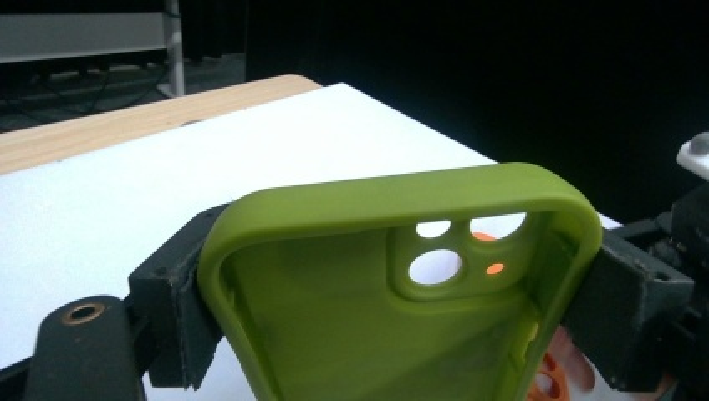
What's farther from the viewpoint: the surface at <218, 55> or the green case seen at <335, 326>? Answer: the surface at <218, 55>
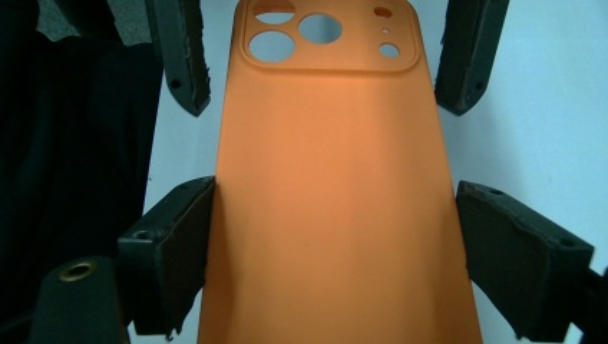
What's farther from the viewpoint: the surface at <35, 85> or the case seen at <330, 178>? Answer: the surface at <35, 85>
